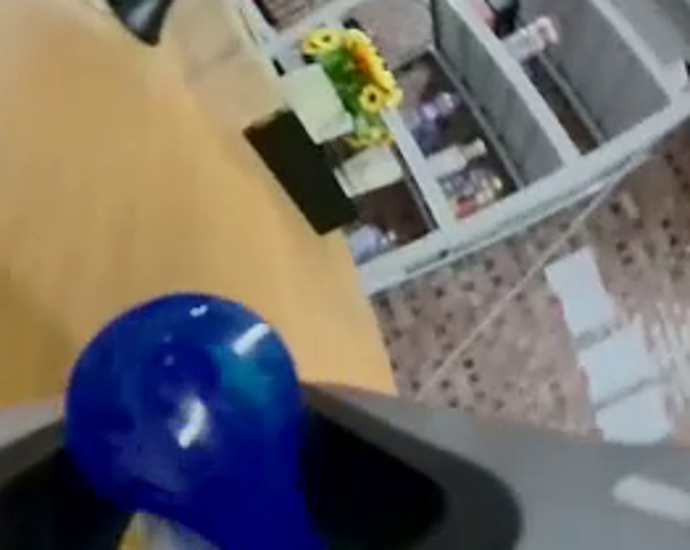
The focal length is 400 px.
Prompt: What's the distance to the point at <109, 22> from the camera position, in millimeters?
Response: Close to 261 mm.

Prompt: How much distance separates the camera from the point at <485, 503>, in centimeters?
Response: Maybe 6 cm.

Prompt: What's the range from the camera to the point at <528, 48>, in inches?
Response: Approximately 50 in.

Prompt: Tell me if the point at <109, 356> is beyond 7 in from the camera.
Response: no

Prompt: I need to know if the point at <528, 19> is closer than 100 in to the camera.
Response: yes

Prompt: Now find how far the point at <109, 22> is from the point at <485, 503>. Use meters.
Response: Best guess: 0.39 m.

